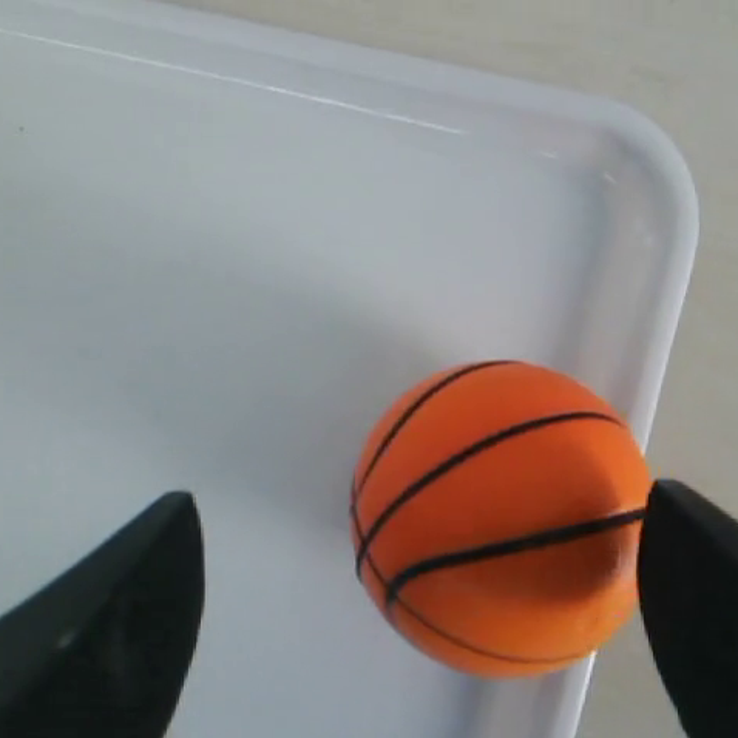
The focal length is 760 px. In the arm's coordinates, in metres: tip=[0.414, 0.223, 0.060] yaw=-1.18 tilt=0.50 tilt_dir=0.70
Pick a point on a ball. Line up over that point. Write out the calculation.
Ball: at (502, 517)
Where the gripper would land: (422, 538)
Error right in the image ≈ 0.013 m
Error up in the image ≈ 0.003 m
Image right, in the arm's axes = (cos(yaw), sin(yaw)) = (cos(-1.18), sin(-1.18)) = (0.381, -0.925)
Image up, in the arm's axes = (-sin(yaw), cos(yaw)) = (0.925, 0.381)
Move = error right · image right + error up · image up = 0.013 · (0.381, -0.925) + 0.003 · (0.925, 0.381) = (0.008, -0.011) m
Goal = tip + move = (0.414, 0.223) + (0.008, -0.011) = (0.422, 0.212) m
Length of the move = √(0.008² + (-0.011)²) = 0.014 m
Already lined up (within 0.02 m)? 0.014 < 0.02, so yes
